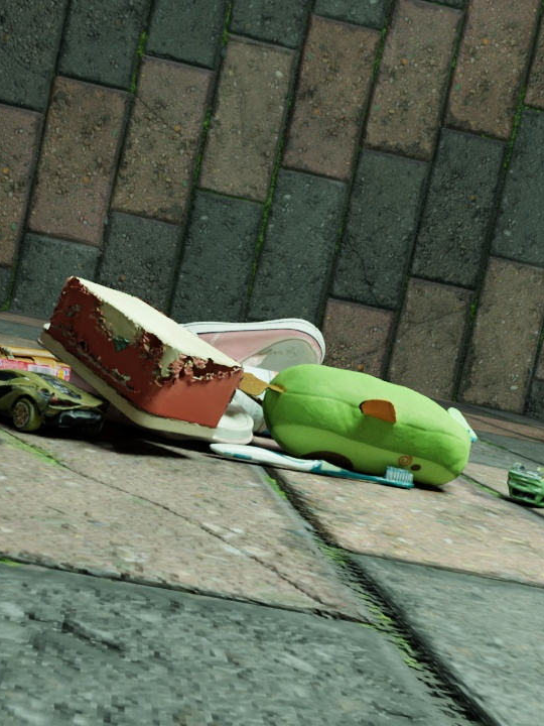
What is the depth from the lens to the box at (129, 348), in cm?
74.1
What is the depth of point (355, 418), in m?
0.80
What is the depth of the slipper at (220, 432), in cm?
86.4
